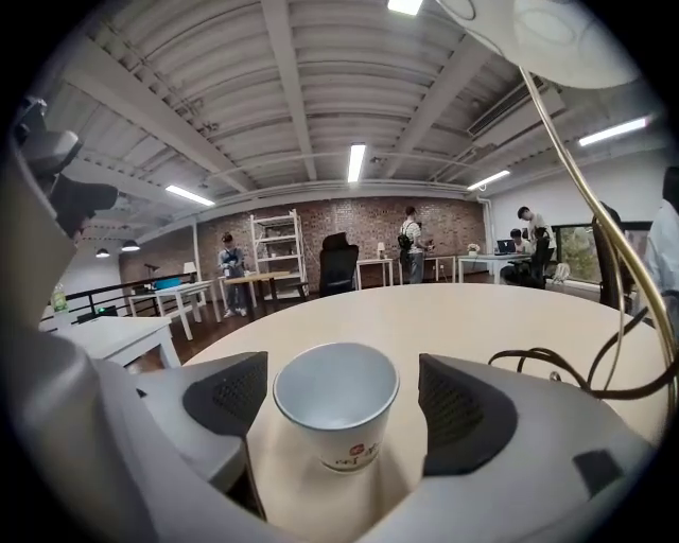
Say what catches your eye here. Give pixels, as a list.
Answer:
- cup (334, 387)

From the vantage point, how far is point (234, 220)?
3870 millimetres

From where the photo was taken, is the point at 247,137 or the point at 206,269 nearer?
the point at 247,137

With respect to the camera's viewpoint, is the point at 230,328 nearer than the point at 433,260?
Yes

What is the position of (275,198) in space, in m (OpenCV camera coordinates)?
(-1.718, -2.036, 3.833)

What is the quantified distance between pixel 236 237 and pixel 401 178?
487.5 cm

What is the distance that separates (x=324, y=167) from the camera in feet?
10.54

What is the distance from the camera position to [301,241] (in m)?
3.93

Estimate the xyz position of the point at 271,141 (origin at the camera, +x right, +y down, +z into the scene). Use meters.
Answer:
(-1.204, -2.334, 2.180)

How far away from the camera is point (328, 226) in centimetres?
406.1

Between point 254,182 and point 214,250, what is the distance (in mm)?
2211

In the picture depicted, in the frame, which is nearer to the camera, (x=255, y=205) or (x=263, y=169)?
(x=263, y=169)

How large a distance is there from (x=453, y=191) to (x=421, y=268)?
355.0cm

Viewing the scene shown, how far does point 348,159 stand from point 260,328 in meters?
3.71

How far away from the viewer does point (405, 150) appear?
237.7 centimetres

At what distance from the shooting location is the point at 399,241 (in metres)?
2.72

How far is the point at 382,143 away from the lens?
2.58 meters

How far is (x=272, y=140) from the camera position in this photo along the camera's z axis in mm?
2164
